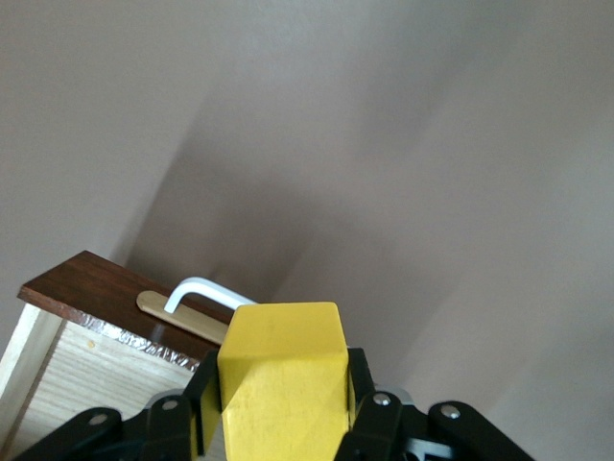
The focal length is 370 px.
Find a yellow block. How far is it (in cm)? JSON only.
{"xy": [282, 359], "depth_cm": 13.6}
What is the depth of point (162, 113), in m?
0.365
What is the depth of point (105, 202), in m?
0.384
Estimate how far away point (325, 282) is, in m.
0.431
